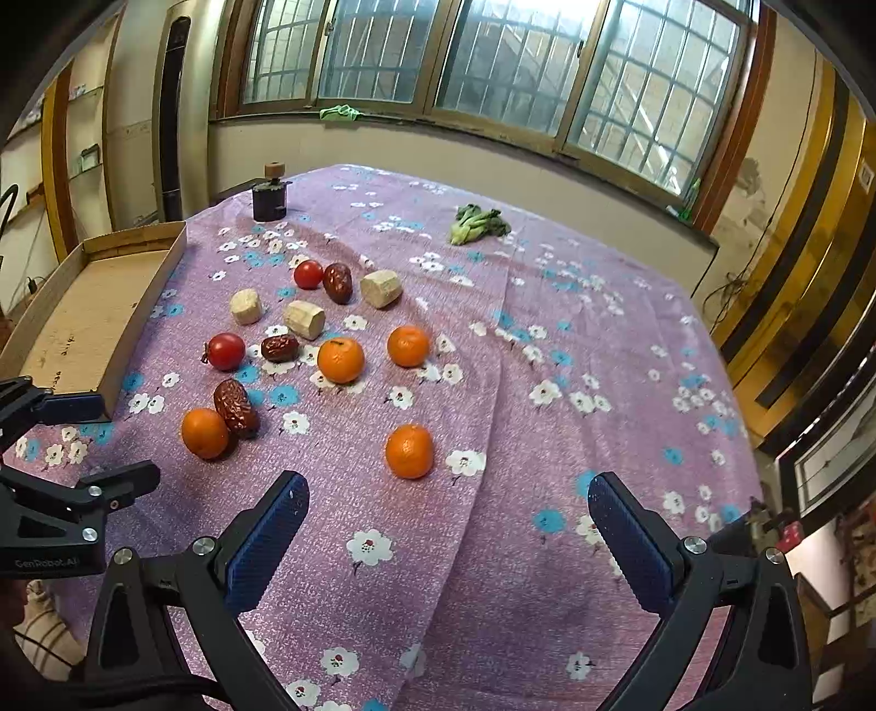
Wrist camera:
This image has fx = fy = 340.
(1) Confirm or deny: the lone orange located at (409, 452) is wider than 4 cm.
Solution: No.
(2) If you stretched a string from the lone orange located at (409, 452) straight to the date located at (236, 408), how long would it be?
Solution: 11.6 cm.
(3) depth of the lone orange located at (409, 452)
Solution: 19.4 cm.
(4) i need the depth for the date located at (236, 408)
Solution: 18.7 cm.
